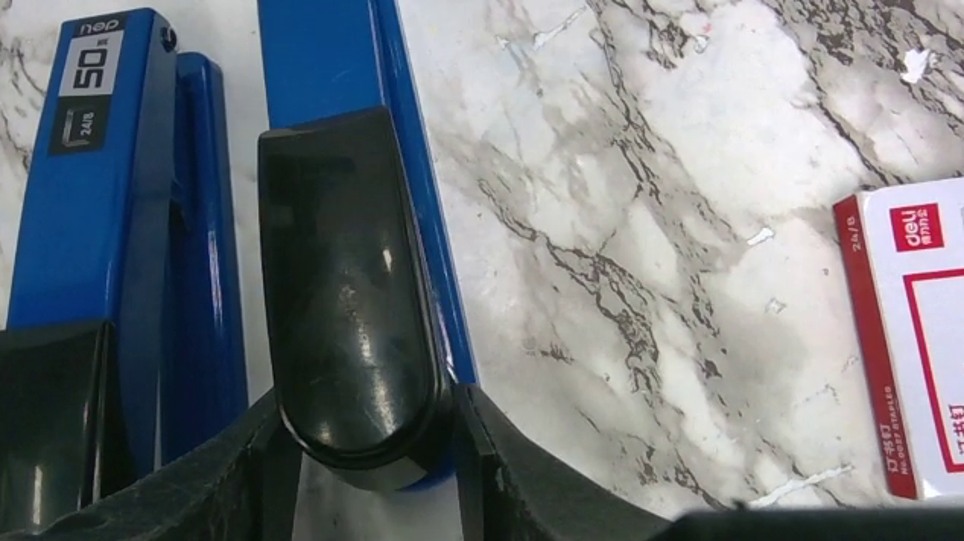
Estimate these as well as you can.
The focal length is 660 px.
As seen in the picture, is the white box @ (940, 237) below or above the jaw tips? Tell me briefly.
In the picture, the white box @ (940, 237) is above the jaw tips.

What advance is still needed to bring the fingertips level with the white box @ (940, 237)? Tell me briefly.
0.023 m along the approach axis.

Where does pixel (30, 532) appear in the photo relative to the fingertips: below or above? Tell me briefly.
Pixel (30, 532) appears below the fingertips in the photo.

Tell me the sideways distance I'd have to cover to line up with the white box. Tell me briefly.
0.123 m right or so.

